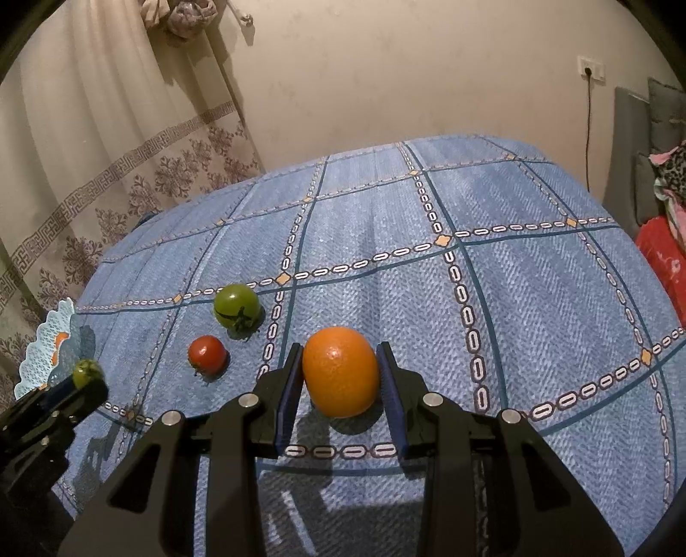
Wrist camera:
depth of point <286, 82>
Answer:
76.4 cm.
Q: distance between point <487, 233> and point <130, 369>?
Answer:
32.8 cm.
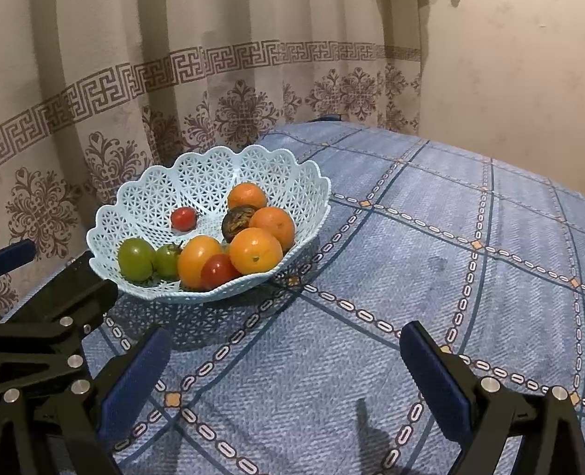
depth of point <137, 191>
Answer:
27.3 cm.
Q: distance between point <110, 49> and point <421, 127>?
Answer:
109.3 cm.
